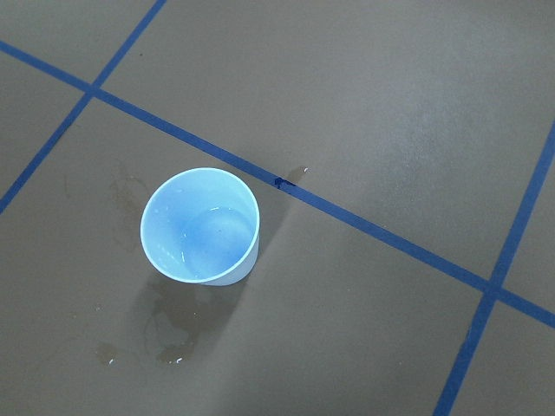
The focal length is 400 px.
Along the viewing direction, how far away is pixel 77,354, in millimetres? Don't use digits.
Three hundred seventeen millimetres.

Work out how far pixel 257,88 is from pixel 42,272. I need it in millimetres. Don't use digits.
Two hundred fifty-one millimetres.

hey which is further back, pixel 452,355 or pixel 448,71
Pixel 448,71.

the camera and pixel 120,185 more than 600 millimetres apart?
Nope.

How far away does pixel 376,300 sit from the point where this was shot, in millimetres? Don't use digits.
Three hundred thirteen millimetres.

How far back from the lens is pixel 257,88, in millimetres? Don't use digits.
Three hundred eighty millimetres.

